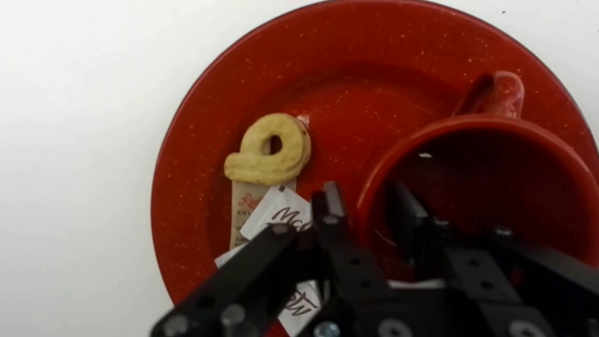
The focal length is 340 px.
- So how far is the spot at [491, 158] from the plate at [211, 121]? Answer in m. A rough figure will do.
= 0.16
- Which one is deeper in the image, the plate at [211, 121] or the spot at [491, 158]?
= plate at [211, 121]
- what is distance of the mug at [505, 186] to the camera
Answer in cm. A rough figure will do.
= 17
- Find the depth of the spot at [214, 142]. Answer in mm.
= 212
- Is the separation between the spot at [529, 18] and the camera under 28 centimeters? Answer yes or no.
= yes
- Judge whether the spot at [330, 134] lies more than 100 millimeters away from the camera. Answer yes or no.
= yes
